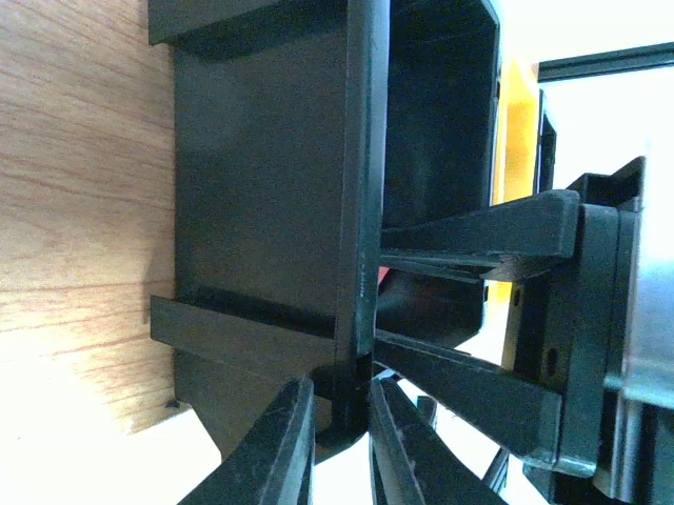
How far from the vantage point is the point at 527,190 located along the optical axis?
0.279 metres

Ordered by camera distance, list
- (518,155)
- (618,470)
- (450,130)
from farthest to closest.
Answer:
(518,155) > (450,130) > (618,470)

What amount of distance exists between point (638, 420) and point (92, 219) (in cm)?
15.1

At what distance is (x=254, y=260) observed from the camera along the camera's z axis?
0.112 meters

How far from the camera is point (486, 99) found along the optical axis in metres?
0.176

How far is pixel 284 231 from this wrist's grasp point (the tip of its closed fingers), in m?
0.044

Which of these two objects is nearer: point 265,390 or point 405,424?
point 405,424

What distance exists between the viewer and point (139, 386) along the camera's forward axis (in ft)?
0.432

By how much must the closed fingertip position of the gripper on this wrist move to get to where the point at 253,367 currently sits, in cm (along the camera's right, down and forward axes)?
(-2.2, -0.6, 1.0)

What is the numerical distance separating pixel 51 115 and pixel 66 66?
0.014 m

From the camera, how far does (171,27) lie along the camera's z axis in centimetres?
11.8

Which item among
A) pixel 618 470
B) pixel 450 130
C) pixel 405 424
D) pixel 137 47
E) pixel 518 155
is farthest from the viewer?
pixel 518 155

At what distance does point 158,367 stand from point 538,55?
2.671 ft

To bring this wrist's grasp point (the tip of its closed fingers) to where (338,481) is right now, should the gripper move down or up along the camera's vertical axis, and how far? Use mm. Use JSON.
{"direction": "down", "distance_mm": 98}

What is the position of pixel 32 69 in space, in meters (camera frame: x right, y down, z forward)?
(-0.074, -0.045, 0.101)

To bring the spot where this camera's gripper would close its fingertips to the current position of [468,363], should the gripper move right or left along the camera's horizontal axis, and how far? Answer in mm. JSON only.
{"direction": "right", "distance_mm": 36}

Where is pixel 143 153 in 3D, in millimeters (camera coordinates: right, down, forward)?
(-59, -31, 127)

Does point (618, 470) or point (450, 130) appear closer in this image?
point (618, 470)

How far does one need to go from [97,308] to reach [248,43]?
0.086 meters

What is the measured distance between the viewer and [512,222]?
11.4cm

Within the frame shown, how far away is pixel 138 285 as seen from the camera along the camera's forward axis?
12.9 centimetres

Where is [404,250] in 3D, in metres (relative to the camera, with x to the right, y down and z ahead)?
(0.022, -0.001, 0.130)

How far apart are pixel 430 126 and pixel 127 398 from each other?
0.537 feet

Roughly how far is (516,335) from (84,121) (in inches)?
5.90

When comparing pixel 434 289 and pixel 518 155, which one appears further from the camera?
pixel 518 155

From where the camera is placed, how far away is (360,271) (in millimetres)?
86

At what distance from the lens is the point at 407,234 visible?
13.0 cm
